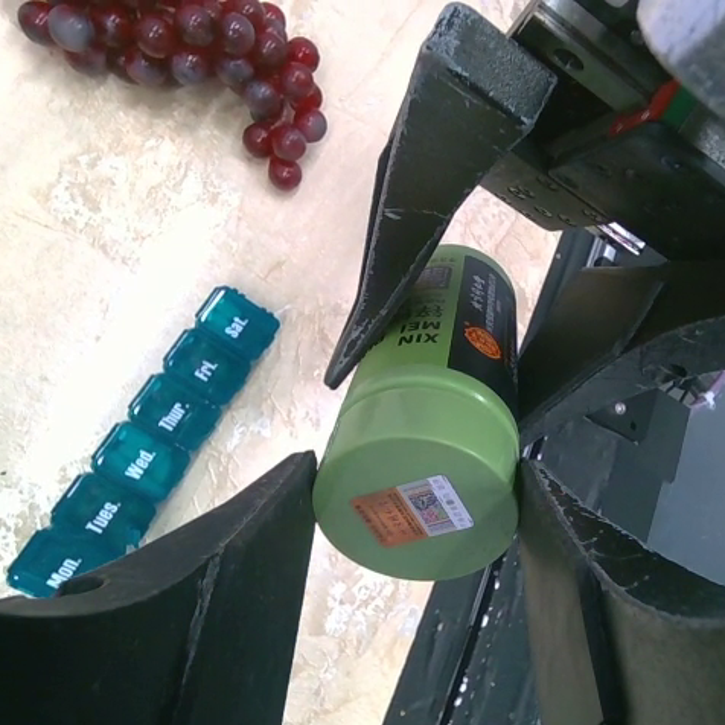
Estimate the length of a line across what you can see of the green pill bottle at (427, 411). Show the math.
Real size ~ 4.2 cm
Edges: (342, 410), (514, 414)
Apparent size = sqrt((514 - 342)**2 + (414 - 410)**2) = 172 px
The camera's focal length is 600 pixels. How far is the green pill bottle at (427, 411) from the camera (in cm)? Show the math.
Distance from the camera = focal length * real size / apparent size = 600 * 4.2 / 172 = 14.7 cm
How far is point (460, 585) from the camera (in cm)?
38.9
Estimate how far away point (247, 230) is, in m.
0.35
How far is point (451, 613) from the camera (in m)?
0.38
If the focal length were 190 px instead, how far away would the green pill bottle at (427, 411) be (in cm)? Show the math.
Distance from the camera = focal length * real size / apparent size = 190 * 4.2 / 172 = 4.6 cm
